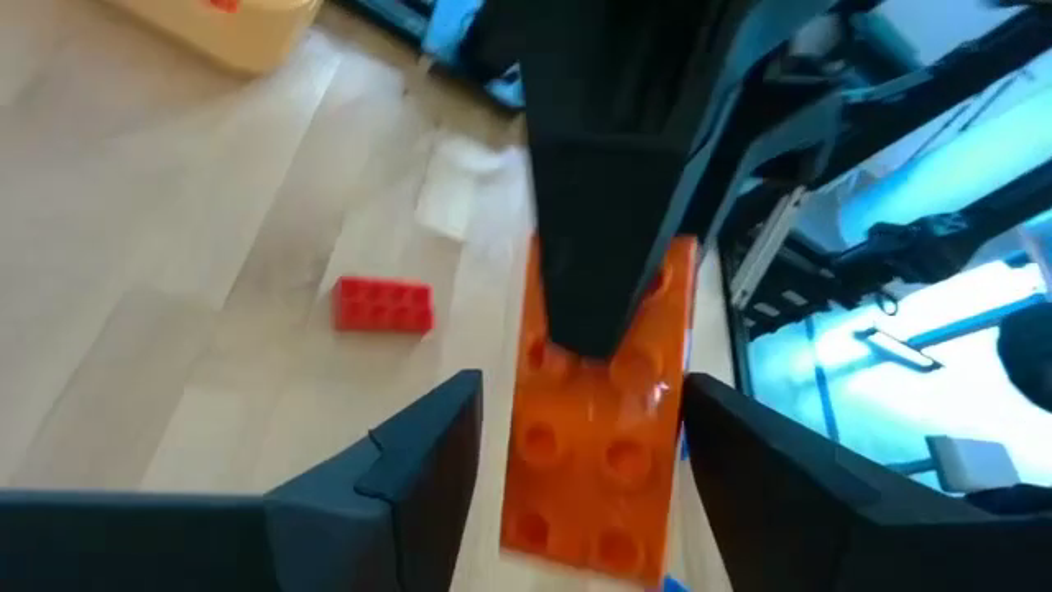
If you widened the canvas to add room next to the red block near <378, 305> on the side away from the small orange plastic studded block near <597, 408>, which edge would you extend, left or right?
Left

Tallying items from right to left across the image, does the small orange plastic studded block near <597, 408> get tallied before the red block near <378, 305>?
Yes

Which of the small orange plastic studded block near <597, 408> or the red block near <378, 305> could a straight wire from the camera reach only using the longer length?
The red block

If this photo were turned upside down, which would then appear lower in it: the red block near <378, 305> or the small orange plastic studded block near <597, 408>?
The red block

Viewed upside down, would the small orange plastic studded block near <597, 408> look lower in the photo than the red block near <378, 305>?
No

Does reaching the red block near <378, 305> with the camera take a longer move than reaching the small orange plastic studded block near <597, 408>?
Yes

